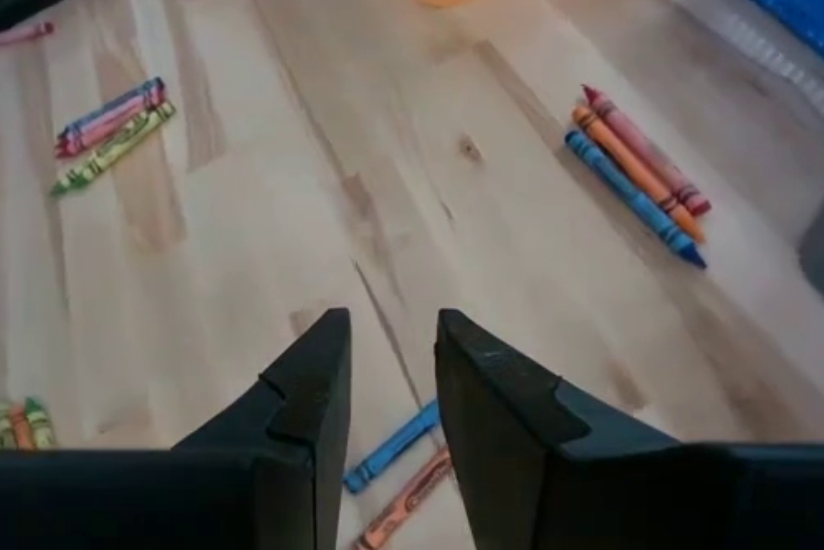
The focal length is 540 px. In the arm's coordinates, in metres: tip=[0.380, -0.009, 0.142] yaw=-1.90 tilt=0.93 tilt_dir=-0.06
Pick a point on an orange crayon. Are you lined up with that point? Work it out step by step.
Orange crayon: pixel (589, 121)
Going straight down, the gripper lands at: (494, 453)
Gap right in the image ~ 0.069 m
Gap up in the image ~ 0.157 m
Image right, in the arm's axes = (cos(yaw), sin(yaw)) = (cos(-1.90), sin(-1.90)) = (-0.323, -0.946)
Image up, in the arm's axes = (-sin(yaw), cos(yaw)) = (0.946, -0.323)
Move = gap right * image right + gap up * image up = 0.069 * (-0.323, -0.946) + 0.157 * (0.946, -0.323) = (0.126, -0.116) m
Target = tip + move = (0.380, -0.009) + (0.126, -0.116) = (0.506, -0.125) m
Distance to move = sqrt(0.126**2 + (-0.116)**2) = 0.171 m
Lined up (within 0.02 m)? 0.171 >= 0.02, so no
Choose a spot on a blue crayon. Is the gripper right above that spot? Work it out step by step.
Blue crayon: pixel (659, 221)
Going straight down, the gripper lands at: (494, 453)
Gap right in the image ~ 0.086 m
Gap up in the image ~ 0.094 m
Image right, in the arm's axes = (cos(yaw), sin(yaw)) = (cos(-1.90), sin(-1.90)) = (-0.323, -0.946)
Image up, in the arm's axes = (-sin(yaw), cos(yaw)) = (0.946, -0.323)
Move = gap right * image right + gap up * image up = 0.086 * (-0.323, -0.946) + 0.094 * (0.946, -0.323) = (0.061, -0.112) m
Target = tip + move = (0.380, -0.009) + (0.061, -0.112) = (0.441, -0.121) m
Distance to move = sqrt(0.061**2 + (-0.112)**2) = 0.128 m
Lined up (within 0.02 m)? 0.128 >= 0.02, so no
